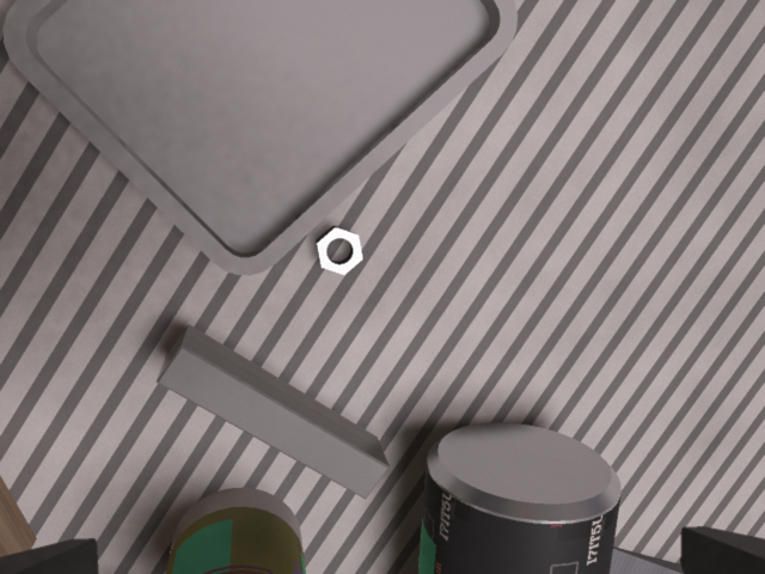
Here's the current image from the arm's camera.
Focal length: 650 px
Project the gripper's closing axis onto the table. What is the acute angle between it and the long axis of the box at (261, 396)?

roughly 37°

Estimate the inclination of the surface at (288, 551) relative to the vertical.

roughly 0°

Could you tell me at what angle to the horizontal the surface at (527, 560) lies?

roughly 19°

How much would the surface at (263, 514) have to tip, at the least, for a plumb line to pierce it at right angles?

roughly 89°

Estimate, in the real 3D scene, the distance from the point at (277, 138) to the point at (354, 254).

roughly 5cm

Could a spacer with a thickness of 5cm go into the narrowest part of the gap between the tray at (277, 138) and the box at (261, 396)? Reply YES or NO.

NO

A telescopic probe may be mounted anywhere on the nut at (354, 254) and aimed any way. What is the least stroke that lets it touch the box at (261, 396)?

roughly 5cm

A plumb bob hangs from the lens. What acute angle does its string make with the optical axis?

roughly 17°

